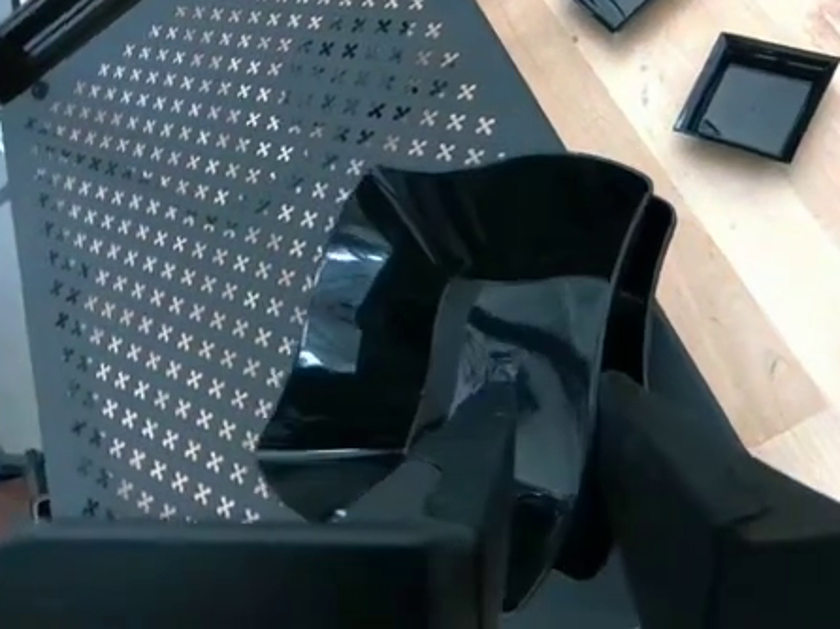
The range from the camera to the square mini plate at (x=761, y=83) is 322 mm.
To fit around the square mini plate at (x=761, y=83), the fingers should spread 60 mm.
